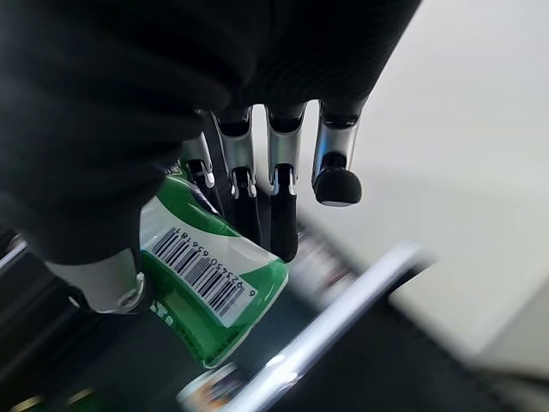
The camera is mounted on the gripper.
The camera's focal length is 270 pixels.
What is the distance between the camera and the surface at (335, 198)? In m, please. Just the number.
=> 0.116
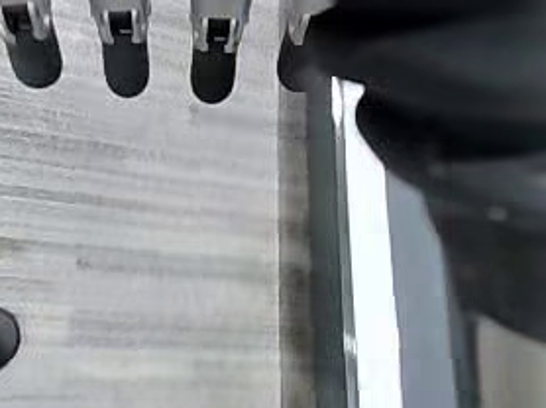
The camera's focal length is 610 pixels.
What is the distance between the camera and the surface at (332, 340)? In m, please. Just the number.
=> 0.628
